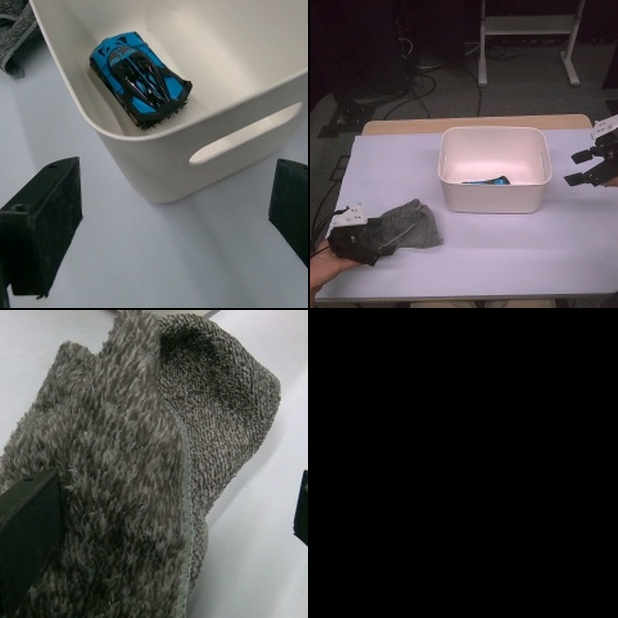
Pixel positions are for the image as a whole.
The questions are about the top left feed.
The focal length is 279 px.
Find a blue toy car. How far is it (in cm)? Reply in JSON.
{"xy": [140, 80], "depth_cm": 29.3}
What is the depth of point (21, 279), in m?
0.07
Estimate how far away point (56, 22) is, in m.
0.28
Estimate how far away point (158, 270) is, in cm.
24.4
